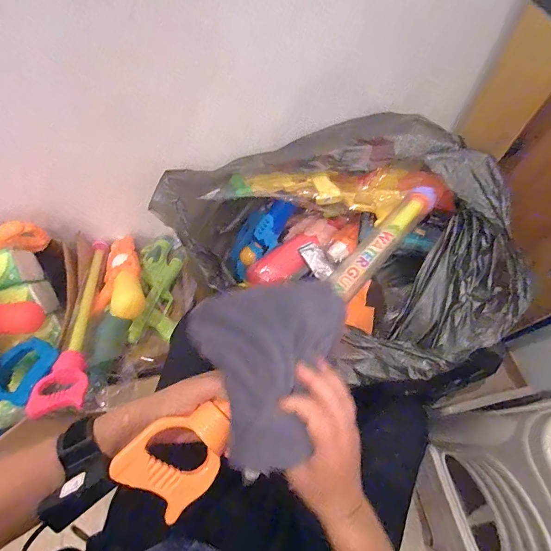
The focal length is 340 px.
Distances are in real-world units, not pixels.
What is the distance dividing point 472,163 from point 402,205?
0.173 m

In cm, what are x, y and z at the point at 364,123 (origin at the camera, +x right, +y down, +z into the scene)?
(19.5, -33.3, 73.6)

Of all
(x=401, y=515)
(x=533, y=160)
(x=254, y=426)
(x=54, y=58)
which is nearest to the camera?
(x=254, y=426)

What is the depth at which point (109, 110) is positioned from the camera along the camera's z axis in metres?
0.784

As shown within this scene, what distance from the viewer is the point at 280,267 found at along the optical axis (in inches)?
31.46

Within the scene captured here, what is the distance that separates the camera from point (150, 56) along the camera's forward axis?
2.324 ft

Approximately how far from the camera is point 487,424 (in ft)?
2.098

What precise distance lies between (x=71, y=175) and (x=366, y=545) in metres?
0.962

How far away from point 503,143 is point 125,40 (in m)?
0.813

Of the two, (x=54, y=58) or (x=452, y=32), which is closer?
(x=54, y=58)

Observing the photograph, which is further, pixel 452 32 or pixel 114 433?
pixel 452 32

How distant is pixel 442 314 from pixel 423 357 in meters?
0.096

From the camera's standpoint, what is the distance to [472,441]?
25.61 inches

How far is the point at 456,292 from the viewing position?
24.80 inches

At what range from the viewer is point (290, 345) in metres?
0.350

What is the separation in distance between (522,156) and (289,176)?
0.496 meters

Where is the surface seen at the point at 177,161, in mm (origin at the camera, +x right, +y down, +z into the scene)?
(-268, -309, 915)

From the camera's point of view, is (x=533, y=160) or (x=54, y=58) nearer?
(x=54, y=58)

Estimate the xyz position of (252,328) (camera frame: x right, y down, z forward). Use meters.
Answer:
(-0.024, 0.055, 0.351)

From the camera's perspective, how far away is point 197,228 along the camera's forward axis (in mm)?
748

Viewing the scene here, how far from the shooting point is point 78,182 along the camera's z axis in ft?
2.908

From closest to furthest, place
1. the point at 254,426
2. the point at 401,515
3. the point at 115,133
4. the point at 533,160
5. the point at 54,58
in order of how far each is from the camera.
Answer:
1. the point at 254,426
2. the point at 401,515
3. the point at 54,58
4. the point at 533,160
5. the point at 115,133

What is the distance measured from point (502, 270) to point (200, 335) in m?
0.563
